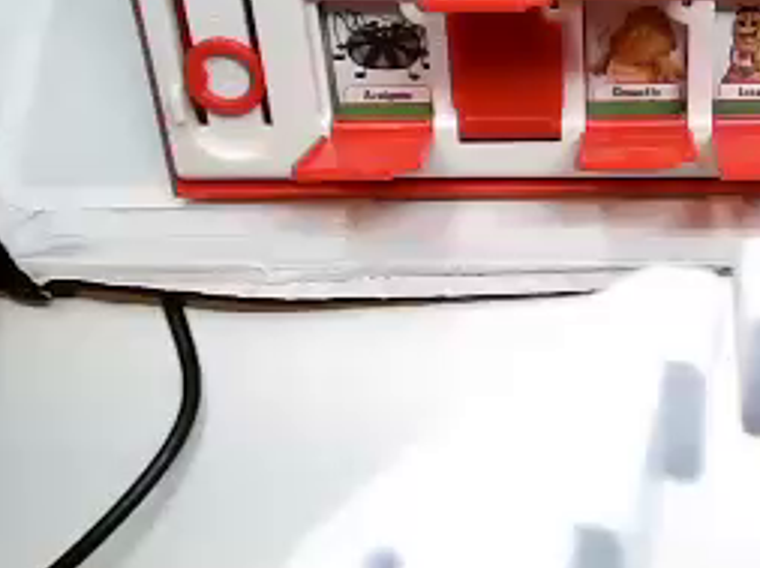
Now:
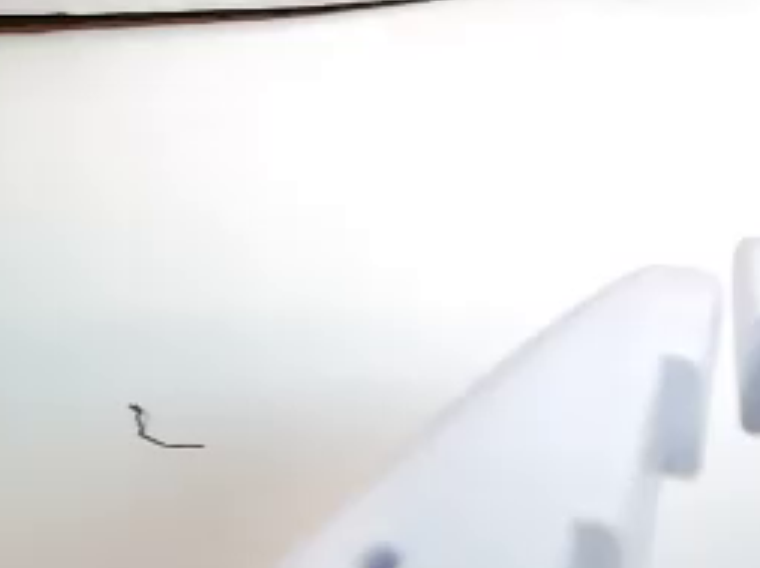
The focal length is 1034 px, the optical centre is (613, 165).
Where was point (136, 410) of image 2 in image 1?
hidden
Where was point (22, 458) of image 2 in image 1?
hidden
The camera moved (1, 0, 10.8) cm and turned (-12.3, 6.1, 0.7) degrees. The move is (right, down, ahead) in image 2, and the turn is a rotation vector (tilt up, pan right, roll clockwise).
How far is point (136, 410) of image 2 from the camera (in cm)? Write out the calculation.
In image 1: hidden, so can't triangulate
Depth ≈ 15.6 cm
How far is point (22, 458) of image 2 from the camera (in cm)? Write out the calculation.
In image 1: hidden, so can't triangulate
Depth ≈ 15.4 cm
